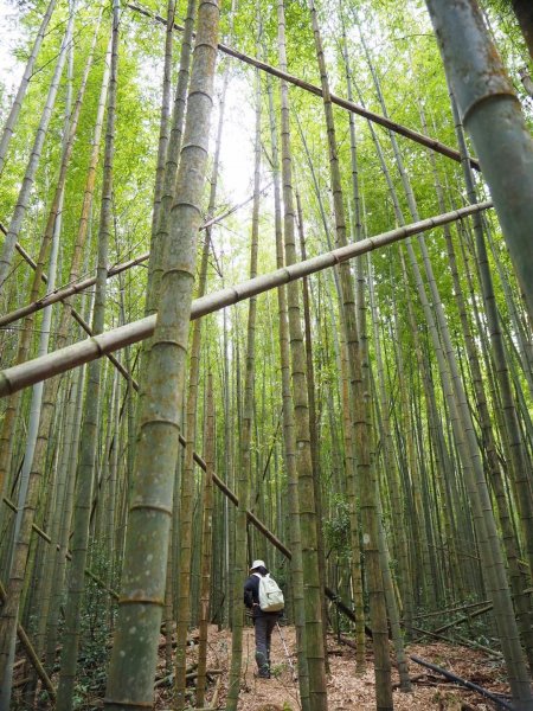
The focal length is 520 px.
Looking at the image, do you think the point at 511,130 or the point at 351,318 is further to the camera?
the point at 351,318

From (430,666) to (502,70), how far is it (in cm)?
421

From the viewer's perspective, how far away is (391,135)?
3.92 metres

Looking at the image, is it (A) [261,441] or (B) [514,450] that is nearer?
(B) [514,450]

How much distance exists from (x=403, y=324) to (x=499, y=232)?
2.17 meters

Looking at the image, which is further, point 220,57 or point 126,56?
point 126,56

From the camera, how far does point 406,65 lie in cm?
547

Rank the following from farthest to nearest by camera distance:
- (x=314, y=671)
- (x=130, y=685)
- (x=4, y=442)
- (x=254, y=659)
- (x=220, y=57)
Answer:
(x=254, y=659)
(x=220, y=57)
(x=4, y=442)
(x=314, y=671)
(x=130, y=685)

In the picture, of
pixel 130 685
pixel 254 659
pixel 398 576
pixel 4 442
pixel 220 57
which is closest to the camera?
pixel 130 685

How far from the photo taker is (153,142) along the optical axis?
6387 millimetres

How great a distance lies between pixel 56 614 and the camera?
349cm

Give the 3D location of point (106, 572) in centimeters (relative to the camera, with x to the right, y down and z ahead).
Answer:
(-168, 228, 545)

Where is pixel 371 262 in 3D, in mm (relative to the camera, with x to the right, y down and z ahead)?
(1383, -1227, 6863)

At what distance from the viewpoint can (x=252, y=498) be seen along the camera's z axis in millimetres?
8609

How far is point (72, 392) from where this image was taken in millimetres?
4387

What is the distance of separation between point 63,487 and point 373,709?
108 inches

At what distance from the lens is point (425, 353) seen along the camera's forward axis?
7348 mm

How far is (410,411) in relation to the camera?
6.88 meters

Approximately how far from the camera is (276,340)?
9.65 meters

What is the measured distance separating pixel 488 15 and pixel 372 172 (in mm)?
3618

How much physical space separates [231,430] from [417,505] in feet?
8.62

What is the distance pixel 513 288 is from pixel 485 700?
4150 mm

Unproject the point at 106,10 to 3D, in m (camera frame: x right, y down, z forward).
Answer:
(-1.02, -2.19, 3.30)
